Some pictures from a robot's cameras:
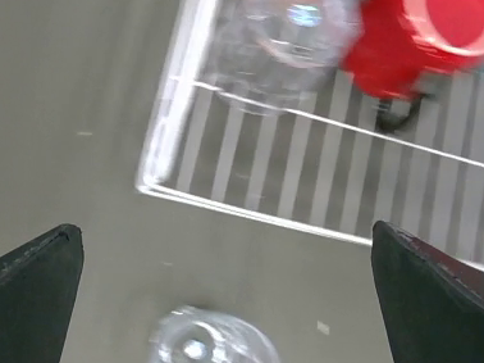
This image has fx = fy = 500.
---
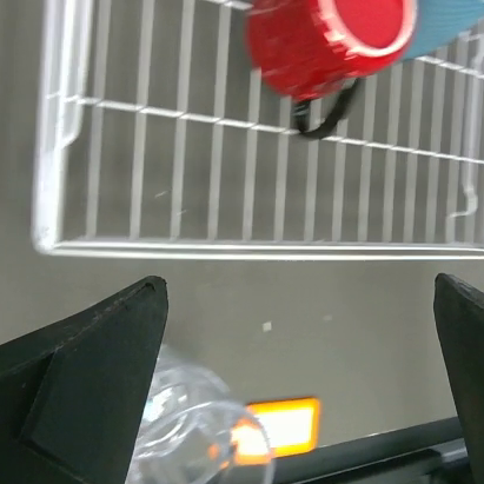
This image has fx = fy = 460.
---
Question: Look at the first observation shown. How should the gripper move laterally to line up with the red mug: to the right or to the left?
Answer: Right

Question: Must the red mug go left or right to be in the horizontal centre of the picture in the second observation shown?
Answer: Left

